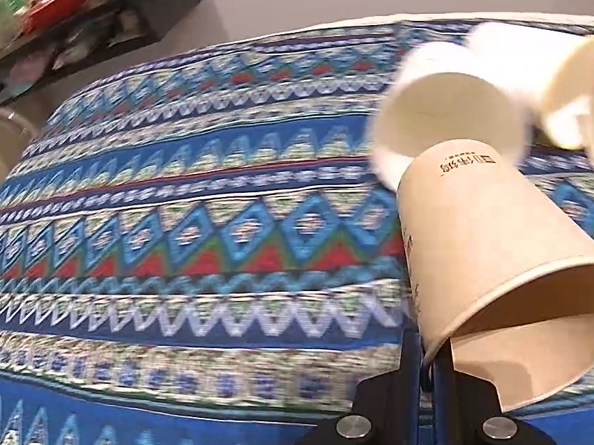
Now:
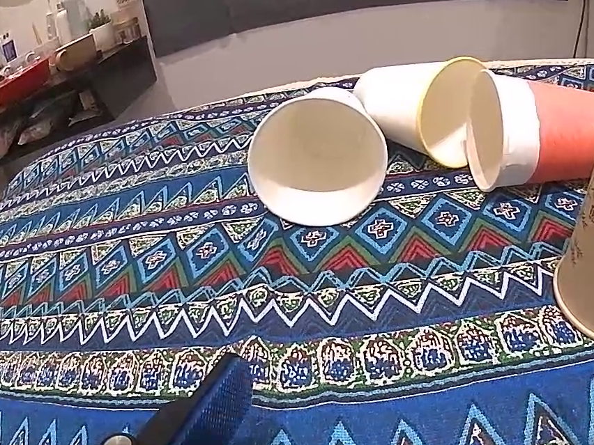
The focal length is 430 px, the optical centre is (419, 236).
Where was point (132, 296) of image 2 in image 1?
[224, 277]
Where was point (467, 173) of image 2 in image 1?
[584, 156]
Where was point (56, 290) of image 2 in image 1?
[123, 260]
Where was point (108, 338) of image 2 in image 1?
[201, 331]
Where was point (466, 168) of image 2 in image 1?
[582, 150]
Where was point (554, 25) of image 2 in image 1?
out of view
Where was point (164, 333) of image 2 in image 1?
[274, 330]
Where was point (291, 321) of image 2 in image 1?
hidden
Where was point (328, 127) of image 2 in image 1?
[464, 101]
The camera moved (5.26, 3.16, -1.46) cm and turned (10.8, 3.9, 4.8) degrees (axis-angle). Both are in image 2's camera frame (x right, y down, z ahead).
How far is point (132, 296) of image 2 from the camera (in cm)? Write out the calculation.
Same point in image 1: (224, 277)
Lens distortion: too large to triangulate
Estimated depth ≈ 19.8 cm
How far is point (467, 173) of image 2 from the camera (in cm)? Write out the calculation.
Same point in image 1: (584, 156)
Lens distortion: too large to triangulate
Estimated depth ≈ 28.1 cm
